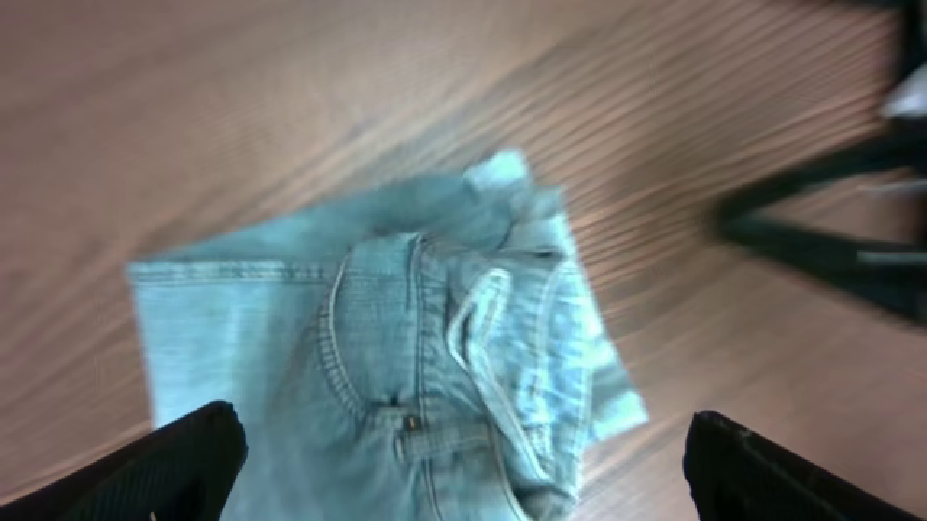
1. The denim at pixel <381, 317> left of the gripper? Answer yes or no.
yes
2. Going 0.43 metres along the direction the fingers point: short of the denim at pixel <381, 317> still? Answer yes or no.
no
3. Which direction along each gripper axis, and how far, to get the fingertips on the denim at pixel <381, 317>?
0.051 metres left, 0.087 metres down and 0.176 metres forward
